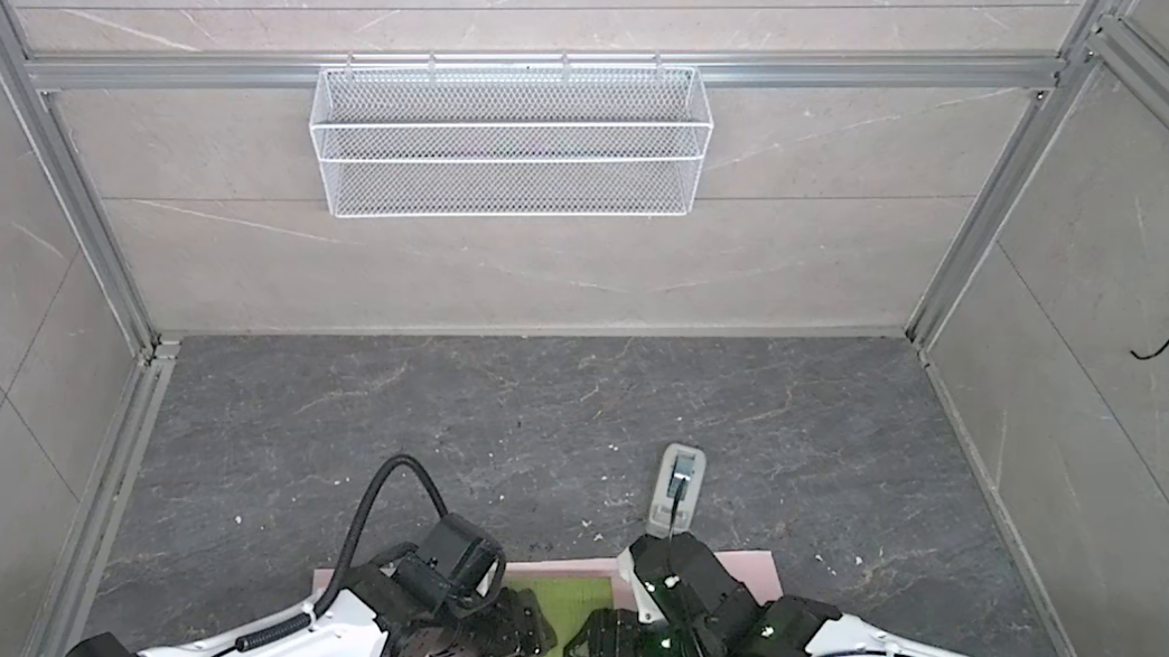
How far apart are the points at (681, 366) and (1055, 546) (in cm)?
51.1
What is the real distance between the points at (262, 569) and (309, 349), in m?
0.357
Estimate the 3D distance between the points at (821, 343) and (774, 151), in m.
0.333
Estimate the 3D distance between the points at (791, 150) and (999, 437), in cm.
48.3
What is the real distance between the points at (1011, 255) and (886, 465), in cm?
32.3
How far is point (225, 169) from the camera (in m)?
1.051
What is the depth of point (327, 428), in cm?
111.8
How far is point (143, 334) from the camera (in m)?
1.234
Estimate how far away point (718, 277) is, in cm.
119.2
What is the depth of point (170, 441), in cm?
111.1
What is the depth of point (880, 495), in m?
1.056
